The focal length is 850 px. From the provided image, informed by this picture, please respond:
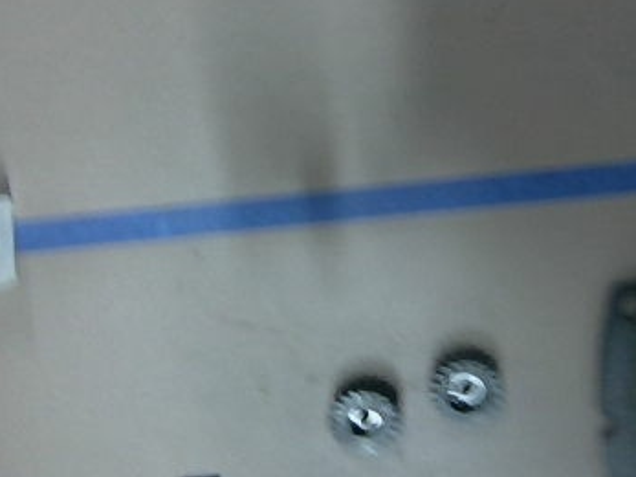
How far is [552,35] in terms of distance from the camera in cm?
25.7

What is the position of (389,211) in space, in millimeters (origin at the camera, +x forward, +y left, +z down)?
(273, -23, -9)

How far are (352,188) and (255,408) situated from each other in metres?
0.083

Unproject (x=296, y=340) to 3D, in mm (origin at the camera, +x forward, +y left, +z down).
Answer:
(287, 7, 34)

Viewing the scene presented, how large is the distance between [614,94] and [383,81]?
2.90 inches

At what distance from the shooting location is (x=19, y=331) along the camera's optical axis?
0.944ft

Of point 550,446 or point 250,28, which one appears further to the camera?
point 550,446

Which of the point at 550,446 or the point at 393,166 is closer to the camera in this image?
the point at 393,166

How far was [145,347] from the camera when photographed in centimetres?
28.9

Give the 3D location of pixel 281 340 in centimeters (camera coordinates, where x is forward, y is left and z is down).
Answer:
(28.8, 1.2, 3.4)

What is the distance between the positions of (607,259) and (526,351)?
0.041 metres

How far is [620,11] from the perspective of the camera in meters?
0.253

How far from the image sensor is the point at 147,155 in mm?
275

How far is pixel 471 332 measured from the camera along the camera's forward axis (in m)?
0.281

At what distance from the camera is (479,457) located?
29.6cm

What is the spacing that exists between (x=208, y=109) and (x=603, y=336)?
0.150 meters

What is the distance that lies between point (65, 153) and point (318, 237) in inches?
3.28

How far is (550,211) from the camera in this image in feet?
0.877

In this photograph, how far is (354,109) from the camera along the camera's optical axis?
26.9 centimetres

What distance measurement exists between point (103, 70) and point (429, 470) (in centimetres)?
17.2

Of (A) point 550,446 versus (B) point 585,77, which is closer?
(B) point 585,77
